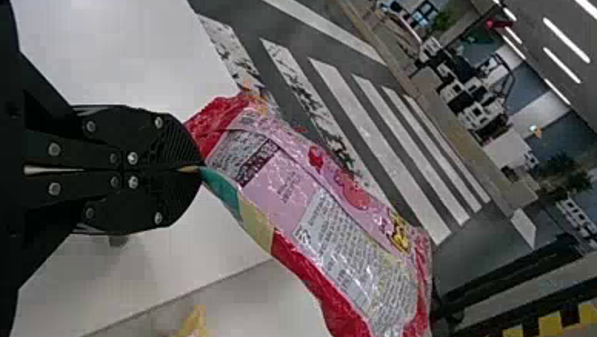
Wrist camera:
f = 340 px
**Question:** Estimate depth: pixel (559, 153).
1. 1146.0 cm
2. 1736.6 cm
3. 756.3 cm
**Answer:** 1.

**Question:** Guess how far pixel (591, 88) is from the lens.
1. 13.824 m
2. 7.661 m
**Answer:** 2.

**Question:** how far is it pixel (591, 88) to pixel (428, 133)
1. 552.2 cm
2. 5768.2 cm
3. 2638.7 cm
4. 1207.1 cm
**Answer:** 1.

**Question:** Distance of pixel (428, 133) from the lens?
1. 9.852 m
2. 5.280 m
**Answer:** 2.

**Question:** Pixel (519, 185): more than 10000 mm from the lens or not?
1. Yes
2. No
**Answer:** 2.

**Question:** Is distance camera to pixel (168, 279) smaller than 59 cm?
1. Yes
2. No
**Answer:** 1.

